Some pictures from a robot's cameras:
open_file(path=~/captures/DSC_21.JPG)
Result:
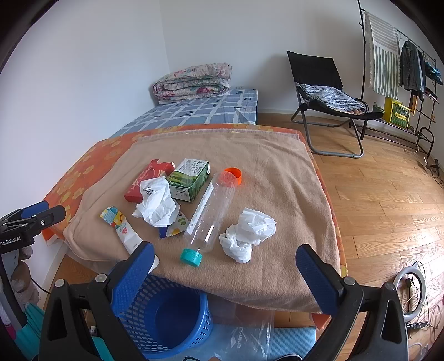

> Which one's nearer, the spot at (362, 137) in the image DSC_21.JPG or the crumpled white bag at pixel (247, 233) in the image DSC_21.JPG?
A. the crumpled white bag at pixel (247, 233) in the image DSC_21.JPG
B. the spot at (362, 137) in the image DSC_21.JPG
A
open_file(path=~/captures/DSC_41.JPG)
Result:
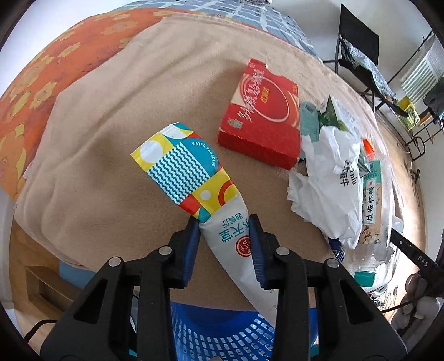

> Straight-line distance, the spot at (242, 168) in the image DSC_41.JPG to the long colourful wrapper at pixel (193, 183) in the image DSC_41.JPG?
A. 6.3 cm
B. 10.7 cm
A
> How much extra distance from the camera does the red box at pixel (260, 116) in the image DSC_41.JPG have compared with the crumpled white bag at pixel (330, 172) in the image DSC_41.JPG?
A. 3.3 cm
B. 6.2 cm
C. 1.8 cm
A
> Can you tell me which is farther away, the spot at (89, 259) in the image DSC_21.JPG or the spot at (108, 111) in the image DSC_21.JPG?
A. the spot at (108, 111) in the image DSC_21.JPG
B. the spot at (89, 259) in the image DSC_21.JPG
A
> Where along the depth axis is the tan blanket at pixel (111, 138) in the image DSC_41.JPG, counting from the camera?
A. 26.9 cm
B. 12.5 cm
B
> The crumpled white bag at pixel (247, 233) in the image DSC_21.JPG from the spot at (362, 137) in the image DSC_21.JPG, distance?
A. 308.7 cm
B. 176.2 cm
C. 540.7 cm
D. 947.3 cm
B
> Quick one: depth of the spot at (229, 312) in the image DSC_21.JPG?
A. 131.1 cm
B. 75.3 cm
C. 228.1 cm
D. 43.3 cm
D
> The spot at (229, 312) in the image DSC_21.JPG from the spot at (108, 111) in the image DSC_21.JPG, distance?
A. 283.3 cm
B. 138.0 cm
B
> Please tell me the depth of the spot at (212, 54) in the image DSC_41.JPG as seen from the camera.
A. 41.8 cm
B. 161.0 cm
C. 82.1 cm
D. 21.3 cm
D
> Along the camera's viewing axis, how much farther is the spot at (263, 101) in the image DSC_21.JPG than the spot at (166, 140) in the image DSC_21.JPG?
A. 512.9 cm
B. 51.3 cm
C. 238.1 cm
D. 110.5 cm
D
